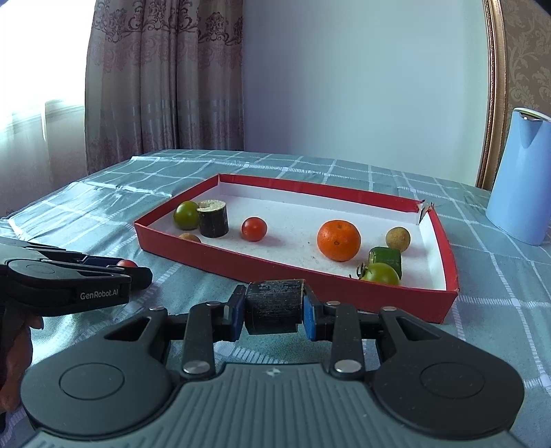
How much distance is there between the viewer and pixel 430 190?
475mm

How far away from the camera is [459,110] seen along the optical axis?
754 millimetres

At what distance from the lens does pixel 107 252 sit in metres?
0.258

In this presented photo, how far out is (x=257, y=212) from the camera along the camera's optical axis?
1.162 ft

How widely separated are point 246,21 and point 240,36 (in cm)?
10.3

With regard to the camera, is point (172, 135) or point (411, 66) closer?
point (411, 66)

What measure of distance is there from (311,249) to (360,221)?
0.100 m

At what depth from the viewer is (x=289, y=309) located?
4.92 inches

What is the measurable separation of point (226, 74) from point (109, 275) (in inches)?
55.06

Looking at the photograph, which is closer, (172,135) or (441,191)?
(441,191)

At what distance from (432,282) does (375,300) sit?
90mm

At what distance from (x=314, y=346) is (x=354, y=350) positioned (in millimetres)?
116

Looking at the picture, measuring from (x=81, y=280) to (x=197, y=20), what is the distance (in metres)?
1.282

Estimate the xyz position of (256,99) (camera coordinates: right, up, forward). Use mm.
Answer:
(-90, 722, 1290)

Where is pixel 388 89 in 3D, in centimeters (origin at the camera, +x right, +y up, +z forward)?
(49.7, 60.4, 90.7)

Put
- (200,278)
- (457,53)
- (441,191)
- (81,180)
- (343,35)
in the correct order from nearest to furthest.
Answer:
(200,278) → (441,191) → (81,180) → (457,53) → (343,35)

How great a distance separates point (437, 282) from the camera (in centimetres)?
21.0

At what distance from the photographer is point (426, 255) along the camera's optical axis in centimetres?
26.0

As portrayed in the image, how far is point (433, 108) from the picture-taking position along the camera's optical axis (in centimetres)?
82.6

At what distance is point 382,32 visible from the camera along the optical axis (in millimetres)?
798

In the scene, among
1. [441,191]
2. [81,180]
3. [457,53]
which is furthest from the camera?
[457,53]

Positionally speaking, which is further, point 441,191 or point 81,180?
point 81,180

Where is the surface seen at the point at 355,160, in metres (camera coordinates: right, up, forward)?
(0.387, 0.323, 1.130)
